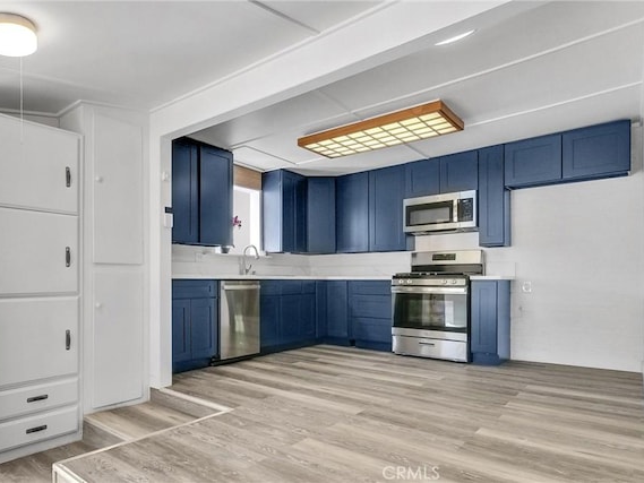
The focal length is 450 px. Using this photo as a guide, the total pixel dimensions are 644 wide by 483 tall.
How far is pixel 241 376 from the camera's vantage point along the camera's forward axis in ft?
12.8

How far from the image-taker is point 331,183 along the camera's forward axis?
605cm

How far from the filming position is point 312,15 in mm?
2295

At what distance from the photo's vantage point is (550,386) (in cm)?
354

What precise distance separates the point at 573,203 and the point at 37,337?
4668mm

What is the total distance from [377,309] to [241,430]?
2.97 metres

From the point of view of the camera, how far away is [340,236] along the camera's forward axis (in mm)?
6009

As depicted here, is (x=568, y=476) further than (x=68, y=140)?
No

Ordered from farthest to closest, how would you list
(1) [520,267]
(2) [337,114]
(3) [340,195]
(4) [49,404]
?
(3) [340,195] > (1) [520,267] > (2) [337,114] > (4) [49,404]

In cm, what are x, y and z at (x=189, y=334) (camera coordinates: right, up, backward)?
(-119, -83, -405)

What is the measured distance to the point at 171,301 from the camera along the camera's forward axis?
3.76 metres

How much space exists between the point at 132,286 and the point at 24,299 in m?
0.75

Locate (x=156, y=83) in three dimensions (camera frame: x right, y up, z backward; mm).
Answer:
(-1121, 1075, -3061)

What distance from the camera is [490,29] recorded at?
2.45 m

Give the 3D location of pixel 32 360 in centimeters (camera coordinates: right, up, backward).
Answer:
(-180, -74, -280)

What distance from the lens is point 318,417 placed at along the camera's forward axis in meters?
2.77

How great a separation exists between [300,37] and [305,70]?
0.57 feet

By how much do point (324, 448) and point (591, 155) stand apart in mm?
3512

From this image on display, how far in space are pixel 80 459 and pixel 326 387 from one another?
5.83ft

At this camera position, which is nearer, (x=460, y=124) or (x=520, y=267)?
(x=460, y=124)

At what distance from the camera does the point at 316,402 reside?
10.2 feet

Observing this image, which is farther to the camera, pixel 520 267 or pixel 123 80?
pixel 520 267

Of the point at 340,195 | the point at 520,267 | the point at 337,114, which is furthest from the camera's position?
the point at 340,195
